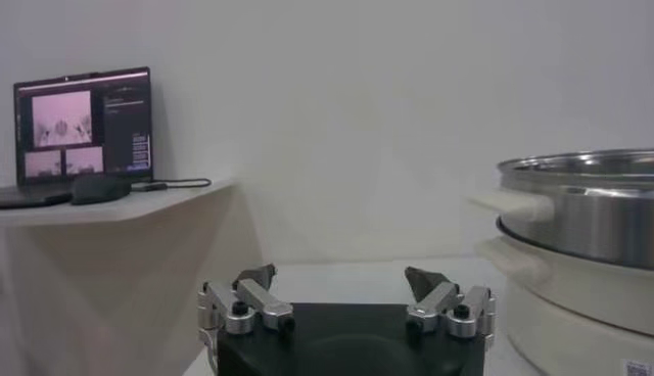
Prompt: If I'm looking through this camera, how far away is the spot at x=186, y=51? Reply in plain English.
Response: 743 mm.

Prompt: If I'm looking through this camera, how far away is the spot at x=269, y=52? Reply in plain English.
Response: 715 mm.

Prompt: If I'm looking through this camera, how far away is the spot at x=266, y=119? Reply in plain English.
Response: 731 mm.

